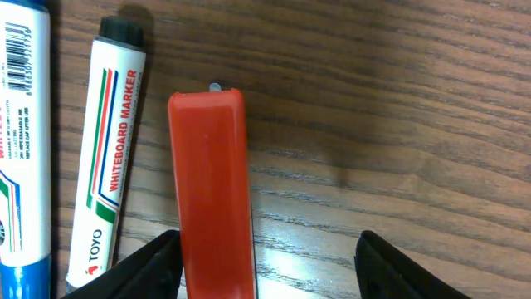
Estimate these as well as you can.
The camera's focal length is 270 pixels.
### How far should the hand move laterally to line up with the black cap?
1.8 inches to the left.

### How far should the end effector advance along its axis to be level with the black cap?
0.9 inches or so.

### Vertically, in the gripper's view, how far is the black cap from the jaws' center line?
The black cap is 2.7 inches up.

